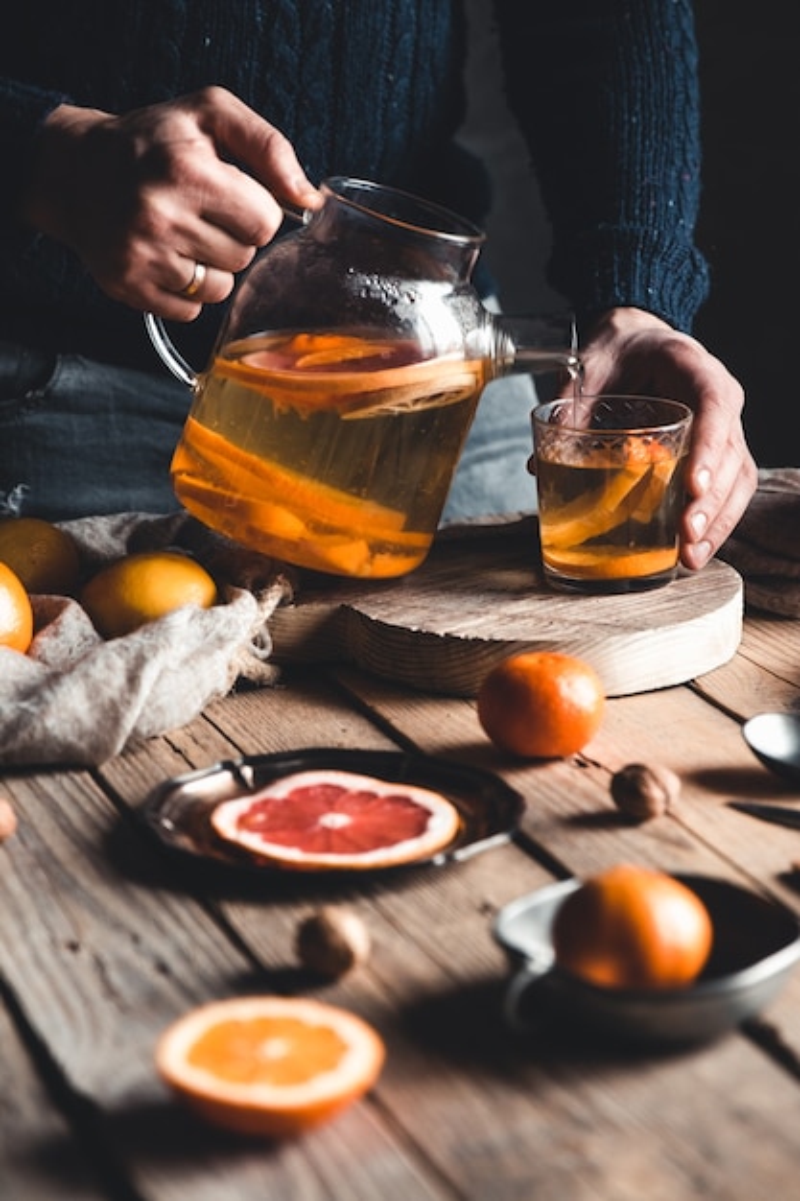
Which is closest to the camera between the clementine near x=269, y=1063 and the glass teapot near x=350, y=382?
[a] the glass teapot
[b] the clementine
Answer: b
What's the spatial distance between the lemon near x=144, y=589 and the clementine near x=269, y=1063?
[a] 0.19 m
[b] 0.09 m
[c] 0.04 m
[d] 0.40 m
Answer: d
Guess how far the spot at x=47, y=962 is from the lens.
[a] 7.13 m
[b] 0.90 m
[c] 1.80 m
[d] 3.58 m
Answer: b
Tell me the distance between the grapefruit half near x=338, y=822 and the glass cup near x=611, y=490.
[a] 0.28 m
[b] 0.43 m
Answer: a
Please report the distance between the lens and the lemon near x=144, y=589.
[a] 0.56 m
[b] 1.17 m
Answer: b
